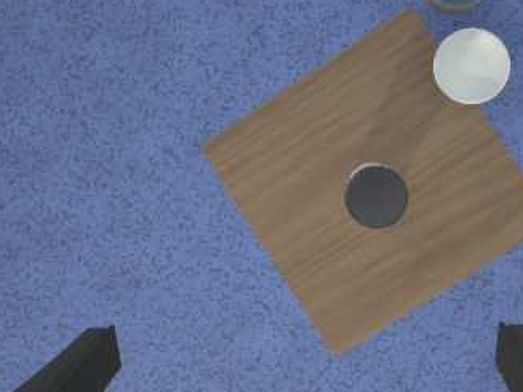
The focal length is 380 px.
Query: Calculate the distance from the bowl at 471,66 to point 410,59.
Result: 79 mm
Query: Give me the depth of the can at 376,196.
Result: 374 mm
Query: Which of point 125,360 and the bowl at 471,66 is at the greater distance from the camera?
Result: Point 125,360
Query: Checking: how far is point 341,223 from my camera right now?
Result: 508 mm
Query: Does the camera see point 410,59 at a greater distance than point 199,133?
Result: No
